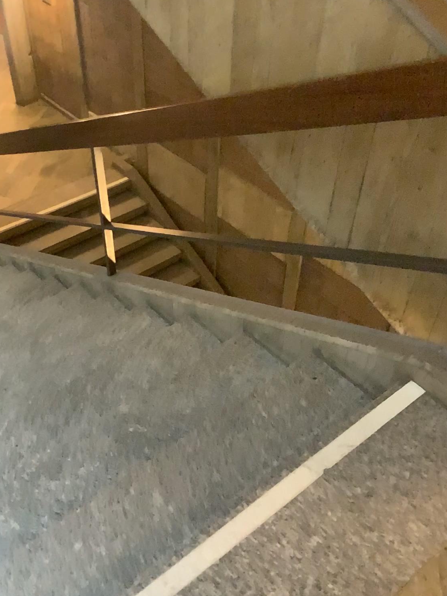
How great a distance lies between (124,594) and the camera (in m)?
1.42

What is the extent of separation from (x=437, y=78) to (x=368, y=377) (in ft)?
2.94

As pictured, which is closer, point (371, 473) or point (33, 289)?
point (371, 473)

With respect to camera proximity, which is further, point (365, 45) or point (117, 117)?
point (117, 117)

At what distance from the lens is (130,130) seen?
236 centimetres

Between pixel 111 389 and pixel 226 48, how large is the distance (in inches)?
48.3

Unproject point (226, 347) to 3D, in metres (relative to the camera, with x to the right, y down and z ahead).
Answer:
(0.01, 0.18, 2.39)

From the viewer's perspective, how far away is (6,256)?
173 inches

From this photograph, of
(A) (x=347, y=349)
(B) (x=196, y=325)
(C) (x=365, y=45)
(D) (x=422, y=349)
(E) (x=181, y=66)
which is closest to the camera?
(C) (x=365, y=45)

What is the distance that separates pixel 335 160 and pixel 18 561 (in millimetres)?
1402

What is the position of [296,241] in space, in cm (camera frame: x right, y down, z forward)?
(25, -19, 220)

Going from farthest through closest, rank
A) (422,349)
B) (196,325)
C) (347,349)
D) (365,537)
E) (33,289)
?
(33,289) > (196,325) > (347,349) > (422,349) > (365,537)

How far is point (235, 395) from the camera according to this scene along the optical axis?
6.75 ft

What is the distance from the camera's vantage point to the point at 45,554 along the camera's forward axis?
5.12 feet

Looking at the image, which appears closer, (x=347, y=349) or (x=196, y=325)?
(x=347, y=349)

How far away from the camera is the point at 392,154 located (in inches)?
69.2

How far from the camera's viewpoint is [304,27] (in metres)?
1.79

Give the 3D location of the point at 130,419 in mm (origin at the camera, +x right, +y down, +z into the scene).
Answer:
(-305, 396, 2071)

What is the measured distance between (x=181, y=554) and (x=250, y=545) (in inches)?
6.2

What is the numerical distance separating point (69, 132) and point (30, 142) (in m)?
0.33

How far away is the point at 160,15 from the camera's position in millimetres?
2260

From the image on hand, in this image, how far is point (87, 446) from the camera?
78.9 inches

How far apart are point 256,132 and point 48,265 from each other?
2280mm
